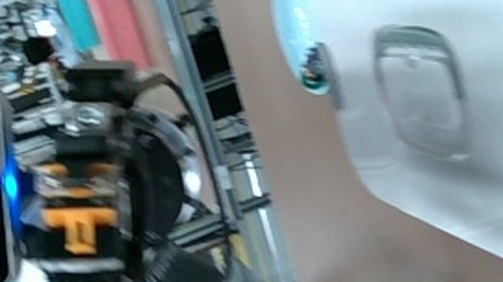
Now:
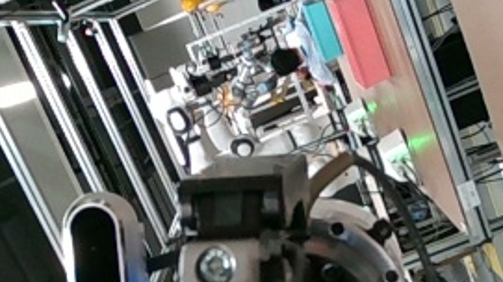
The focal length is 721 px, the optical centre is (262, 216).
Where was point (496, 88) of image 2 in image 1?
[249, 77]
